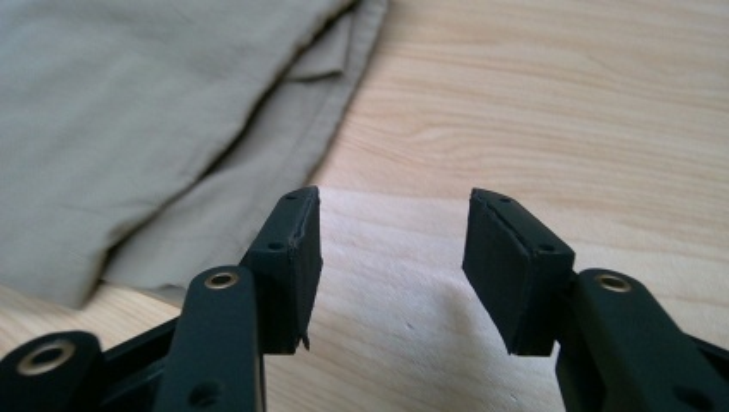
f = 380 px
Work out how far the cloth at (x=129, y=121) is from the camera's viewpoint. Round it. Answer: 0.15 meters
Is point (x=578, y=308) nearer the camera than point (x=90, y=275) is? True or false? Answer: true
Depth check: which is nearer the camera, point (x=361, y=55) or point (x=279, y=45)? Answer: point (x=279, y=45)
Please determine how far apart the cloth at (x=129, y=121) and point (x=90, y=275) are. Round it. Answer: 0.06 meters
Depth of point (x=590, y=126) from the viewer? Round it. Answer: 0.16 meters
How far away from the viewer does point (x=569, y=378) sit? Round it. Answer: 0.07 meters
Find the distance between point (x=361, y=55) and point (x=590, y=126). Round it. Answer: 0.11 meters
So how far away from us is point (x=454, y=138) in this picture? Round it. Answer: 0.16 meters
